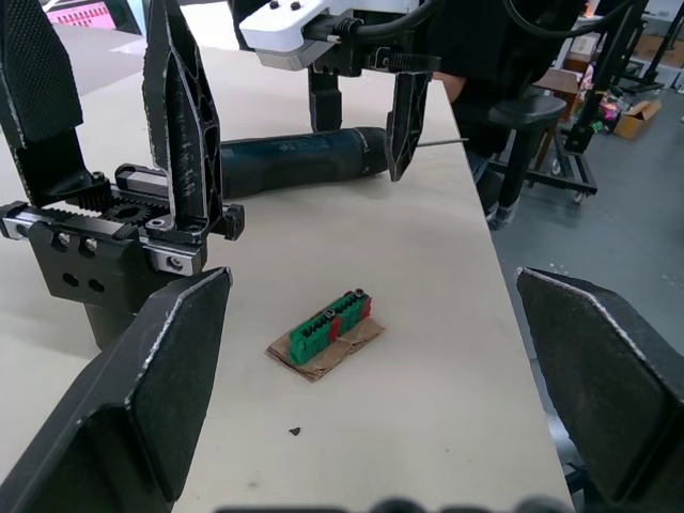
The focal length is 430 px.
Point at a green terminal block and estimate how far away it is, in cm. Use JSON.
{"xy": [310, 339], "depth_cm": 18.5}
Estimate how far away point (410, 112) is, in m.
0.281
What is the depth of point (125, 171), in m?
0.180
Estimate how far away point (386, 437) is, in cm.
16.8
